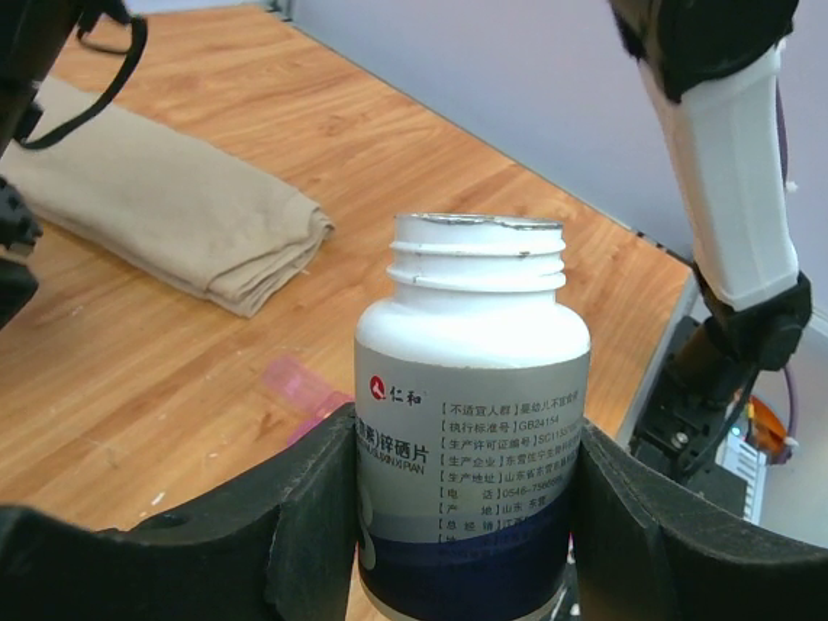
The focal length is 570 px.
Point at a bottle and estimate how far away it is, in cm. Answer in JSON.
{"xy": [472, 362], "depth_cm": 9.9}
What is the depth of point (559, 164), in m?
0.81
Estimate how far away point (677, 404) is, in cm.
49.7
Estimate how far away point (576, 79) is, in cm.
73.6
